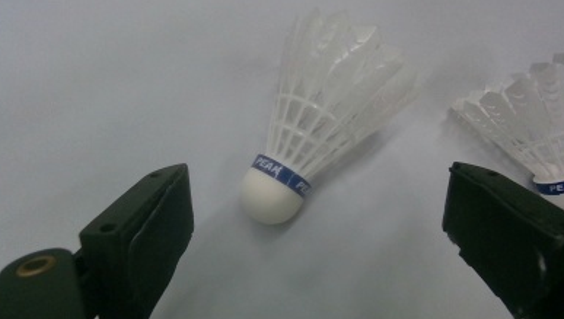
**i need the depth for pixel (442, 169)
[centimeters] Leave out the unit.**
16.5

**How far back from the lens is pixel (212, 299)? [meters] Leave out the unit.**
0.123

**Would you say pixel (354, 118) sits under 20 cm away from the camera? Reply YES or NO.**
YES

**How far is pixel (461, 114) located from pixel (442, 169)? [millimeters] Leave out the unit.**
35

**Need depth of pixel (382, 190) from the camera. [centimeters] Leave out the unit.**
15.4

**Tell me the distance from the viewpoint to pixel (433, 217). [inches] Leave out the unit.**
6.1

